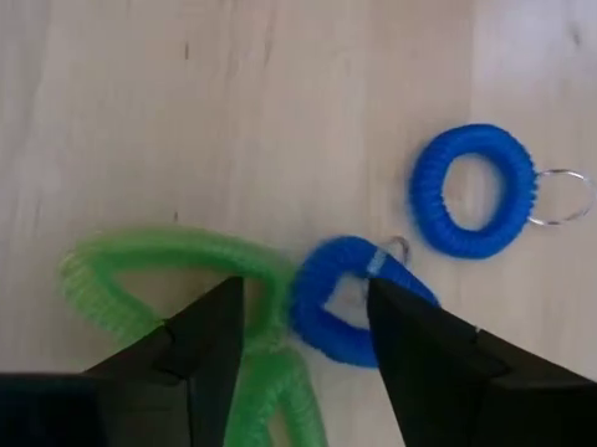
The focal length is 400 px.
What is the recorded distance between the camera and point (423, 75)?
14.7cm

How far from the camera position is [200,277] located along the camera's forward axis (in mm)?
106

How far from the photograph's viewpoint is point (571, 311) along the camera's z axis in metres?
0.171

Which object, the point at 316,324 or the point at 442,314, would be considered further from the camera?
the point at 316,324

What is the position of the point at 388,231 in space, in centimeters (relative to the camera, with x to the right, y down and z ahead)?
(2.9, 0.3, 13.4)

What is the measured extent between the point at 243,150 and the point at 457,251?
78 mm

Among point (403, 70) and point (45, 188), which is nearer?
point (45, 188)

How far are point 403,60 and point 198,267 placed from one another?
3.96 inches

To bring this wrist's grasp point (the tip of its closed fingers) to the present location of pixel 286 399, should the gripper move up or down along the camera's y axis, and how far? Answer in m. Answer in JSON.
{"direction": "down", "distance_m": 0.028}

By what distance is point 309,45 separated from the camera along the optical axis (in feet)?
0.417

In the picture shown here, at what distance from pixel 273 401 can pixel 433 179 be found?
85 millimetres

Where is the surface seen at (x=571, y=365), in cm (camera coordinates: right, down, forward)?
(10.9, 5.7, 16.8)

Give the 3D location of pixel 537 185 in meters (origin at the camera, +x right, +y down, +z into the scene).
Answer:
(0.088, -0.014, 0.154)

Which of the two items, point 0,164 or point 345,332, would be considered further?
point 345,332

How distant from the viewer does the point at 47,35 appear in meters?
0.094

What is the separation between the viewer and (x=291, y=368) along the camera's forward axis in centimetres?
11.2

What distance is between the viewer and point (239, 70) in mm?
116

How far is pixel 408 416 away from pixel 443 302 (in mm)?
64

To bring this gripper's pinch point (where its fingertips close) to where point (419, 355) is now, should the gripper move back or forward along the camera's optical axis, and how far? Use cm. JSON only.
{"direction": "back", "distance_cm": 3.0}

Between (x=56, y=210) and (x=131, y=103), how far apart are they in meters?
0.033

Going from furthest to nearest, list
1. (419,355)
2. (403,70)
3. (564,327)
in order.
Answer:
(564,327) → (403,70) → (419,355)

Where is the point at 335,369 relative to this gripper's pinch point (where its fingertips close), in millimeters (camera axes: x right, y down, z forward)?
(9, 23, 11)

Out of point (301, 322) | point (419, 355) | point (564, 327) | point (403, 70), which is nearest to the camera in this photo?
point (419, 355)

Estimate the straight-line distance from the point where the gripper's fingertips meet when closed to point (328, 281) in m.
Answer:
0.010

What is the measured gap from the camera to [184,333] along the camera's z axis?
0.071m

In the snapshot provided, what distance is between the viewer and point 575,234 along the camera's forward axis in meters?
0.177
